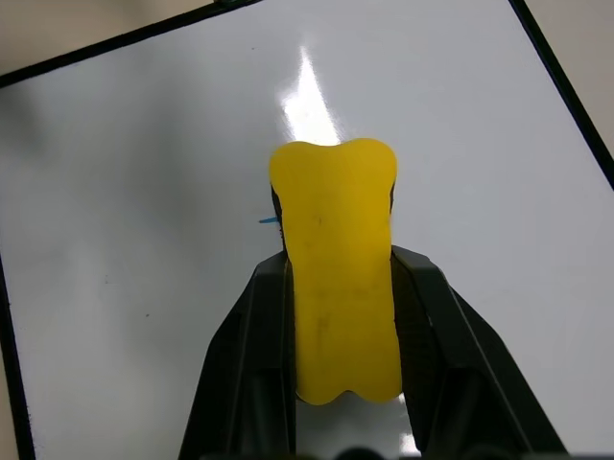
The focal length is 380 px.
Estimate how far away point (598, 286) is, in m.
0.121
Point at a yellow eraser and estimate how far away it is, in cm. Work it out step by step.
Location: (336, 219)
Opposite edges: (332, 146), (340, 394)
Apparent size = √((340 − 332)² + (394 − 146)²) = 248 px
Real size ≈ 6.1 cm
Depth = focal length × real size / apparent size = 380 × 6.1 / 248 = 9.3 cm
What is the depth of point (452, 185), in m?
0.127
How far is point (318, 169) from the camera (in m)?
0.098
